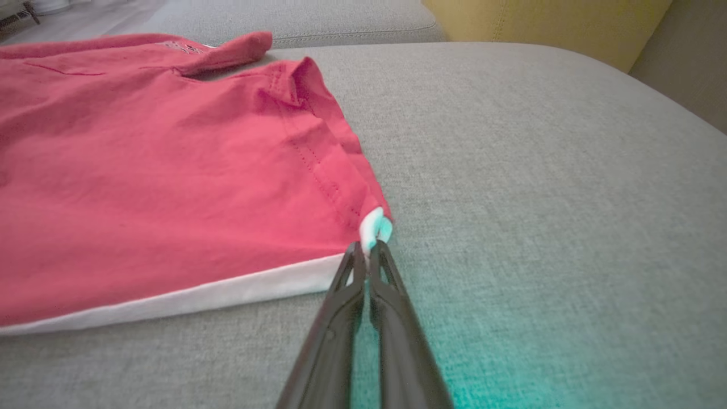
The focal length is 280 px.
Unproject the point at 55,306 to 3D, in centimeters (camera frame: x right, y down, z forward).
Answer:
(-10.2, 2.6, 8.8)

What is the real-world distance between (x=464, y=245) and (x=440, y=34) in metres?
0.513

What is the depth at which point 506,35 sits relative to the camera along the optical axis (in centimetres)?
41.7

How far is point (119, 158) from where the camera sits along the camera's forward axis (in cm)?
12.9

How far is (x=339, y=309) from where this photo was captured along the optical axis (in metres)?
0.073

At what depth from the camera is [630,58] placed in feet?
1.471

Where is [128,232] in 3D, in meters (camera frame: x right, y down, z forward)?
(-0.089, 0.002, 0.104)

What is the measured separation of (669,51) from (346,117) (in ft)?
1.927

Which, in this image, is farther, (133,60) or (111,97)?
(133,60)

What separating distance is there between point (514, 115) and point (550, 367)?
0.154 meters

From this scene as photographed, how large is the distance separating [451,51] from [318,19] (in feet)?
0.914

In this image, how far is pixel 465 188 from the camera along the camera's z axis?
13.4 centimetres

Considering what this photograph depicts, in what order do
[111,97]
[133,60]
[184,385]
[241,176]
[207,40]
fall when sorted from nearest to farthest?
[184,385], [241,176], [111,97], [133,60], [207,40]

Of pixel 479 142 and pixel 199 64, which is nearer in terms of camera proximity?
pixel 479 142

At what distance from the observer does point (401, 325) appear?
68 millimetres

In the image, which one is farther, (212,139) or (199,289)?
(212,139)

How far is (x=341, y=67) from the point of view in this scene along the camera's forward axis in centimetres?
22.7

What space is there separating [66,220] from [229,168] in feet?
0.210

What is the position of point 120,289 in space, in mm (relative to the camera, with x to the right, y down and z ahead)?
(-83, 21, 93)

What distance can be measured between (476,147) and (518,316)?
0.095m

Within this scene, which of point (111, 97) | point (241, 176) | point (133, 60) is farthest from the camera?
point (133, 60)

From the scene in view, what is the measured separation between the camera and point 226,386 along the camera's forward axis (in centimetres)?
8.3

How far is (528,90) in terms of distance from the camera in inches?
8.17
